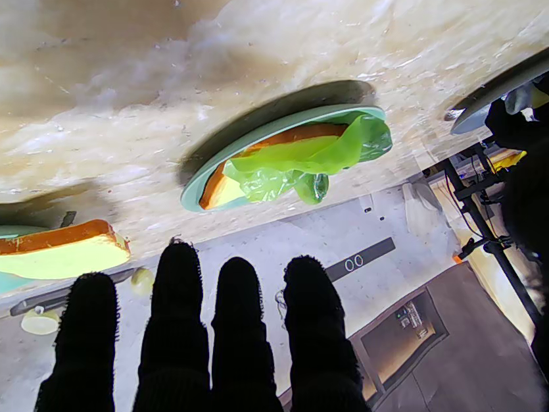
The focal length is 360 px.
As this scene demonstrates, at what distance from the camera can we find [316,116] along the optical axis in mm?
227

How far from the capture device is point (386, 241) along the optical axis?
101.8 centimetres

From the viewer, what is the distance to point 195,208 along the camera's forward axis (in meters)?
0.328

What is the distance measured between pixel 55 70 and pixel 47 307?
46.5 centimetres

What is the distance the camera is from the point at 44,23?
11.1 cm

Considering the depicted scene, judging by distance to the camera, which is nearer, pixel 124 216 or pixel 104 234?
pixel 104 234

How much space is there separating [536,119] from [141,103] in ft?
1.500

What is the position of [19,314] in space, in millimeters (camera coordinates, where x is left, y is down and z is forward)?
(341, 145, 465)

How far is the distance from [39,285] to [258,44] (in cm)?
45.1

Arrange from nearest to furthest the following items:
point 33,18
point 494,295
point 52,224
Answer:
point 33,18 < point 52,224 < point 494,295

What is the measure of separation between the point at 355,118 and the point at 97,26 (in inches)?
7.87

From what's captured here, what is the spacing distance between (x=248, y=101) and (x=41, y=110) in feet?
0.359

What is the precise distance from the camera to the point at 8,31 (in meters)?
0.108

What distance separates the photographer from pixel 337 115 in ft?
0.886

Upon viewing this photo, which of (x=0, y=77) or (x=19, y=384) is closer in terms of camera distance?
(x=0, y=77)

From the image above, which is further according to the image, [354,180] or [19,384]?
[354,180]

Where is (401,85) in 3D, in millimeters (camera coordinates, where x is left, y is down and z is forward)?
(-103, -99, 297)

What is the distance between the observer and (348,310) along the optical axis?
84.6 centimetres

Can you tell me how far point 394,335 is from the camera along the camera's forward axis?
90.0cm

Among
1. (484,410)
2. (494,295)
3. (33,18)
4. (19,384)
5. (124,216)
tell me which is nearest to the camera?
(33,18)

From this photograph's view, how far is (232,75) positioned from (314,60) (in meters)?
0.050

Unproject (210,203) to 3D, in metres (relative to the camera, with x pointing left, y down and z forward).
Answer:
(0.058, -0.003, 0.319)

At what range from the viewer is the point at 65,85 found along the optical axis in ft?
0.461
